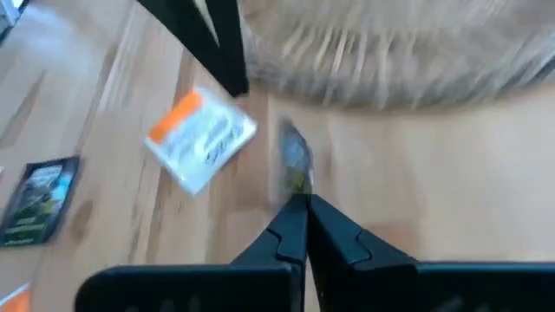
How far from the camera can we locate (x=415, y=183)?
0.524 ft

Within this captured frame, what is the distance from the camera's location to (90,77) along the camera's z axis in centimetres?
30.5

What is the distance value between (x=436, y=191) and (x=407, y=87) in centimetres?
7.1

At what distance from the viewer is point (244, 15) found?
0.901 feet

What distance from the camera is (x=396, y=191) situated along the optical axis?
0.527 ft

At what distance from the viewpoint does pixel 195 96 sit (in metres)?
0.24

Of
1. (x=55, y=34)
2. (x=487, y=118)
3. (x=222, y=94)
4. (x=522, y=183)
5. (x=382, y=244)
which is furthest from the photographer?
(x=55, y=34)

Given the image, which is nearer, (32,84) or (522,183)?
(522,183)

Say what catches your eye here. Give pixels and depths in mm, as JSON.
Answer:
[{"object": "dark sachet", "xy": [295, 165], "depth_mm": 137}]

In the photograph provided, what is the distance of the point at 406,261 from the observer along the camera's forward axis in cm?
5.9

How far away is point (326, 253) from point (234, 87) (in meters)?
0.09

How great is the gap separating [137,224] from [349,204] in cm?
14.8

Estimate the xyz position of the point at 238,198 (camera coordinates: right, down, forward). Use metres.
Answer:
(-0.029, 0.027, 0.186)

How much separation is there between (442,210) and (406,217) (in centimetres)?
1.9

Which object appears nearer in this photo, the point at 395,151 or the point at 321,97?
the point at 395,151

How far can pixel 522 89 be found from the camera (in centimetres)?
16.8

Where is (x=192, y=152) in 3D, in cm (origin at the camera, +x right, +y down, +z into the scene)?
(-6.7, -0.4, 21.0)

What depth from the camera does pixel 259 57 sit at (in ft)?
0.78
